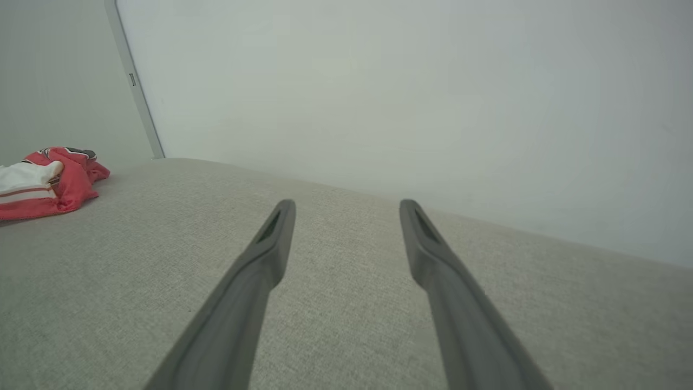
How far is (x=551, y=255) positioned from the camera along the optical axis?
24.2 centimetres

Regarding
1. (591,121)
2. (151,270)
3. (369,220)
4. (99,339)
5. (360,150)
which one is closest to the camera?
(99,339)

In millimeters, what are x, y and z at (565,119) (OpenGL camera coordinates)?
(320, 106, -372)

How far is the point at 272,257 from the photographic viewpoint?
81mm

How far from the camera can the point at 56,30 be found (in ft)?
2.081

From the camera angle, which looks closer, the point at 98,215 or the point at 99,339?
the point at 99,339

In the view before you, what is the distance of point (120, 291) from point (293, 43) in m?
0.509

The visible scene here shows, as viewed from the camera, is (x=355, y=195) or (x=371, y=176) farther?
(x=371, y=176)

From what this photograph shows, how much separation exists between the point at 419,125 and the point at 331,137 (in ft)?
0.635

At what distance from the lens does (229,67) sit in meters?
0.639

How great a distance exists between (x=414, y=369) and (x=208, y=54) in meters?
0.777

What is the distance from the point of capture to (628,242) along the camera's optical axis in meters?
0.390

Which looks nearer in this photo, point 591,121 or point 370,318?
point 370,318

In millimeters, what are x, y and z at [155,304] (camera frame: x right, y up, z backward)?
(-142, -84, -193)

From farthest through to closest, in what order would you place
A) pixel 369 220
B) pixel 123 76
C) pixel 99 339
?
1. pixel 123 76
2. pixel 369 220
3. pixel 99 339

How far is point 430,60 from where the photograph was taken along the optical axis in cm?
42.7

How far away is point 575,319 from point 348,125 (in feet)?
1.515

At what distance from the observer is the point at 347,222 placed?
0.296 m

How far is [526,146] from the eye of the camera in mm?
410

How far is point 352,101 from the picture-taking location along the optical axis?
1.709ft

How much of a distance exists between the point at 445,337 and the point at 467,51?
1.465 ft

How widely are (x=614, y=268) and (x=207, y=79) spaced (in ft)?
2.794

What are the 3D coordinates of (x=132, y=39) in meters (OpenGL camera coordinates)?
(-0.648, 0.466, -0.773)
